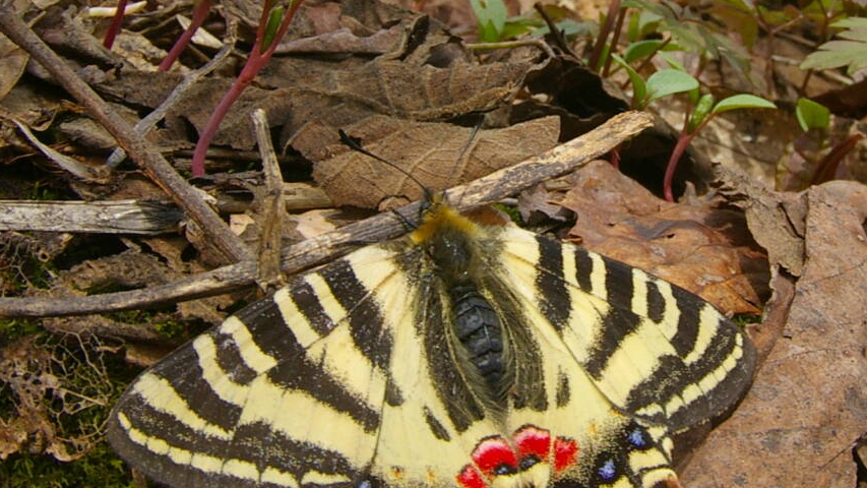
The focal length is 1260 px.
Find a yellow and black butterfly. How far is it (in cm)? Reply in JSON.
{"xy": [441, 385], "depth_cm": 11.2}
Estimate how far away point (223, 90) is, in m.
0.141
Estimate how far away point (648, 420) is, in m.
0.109
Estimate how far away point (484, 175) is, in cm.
13.5
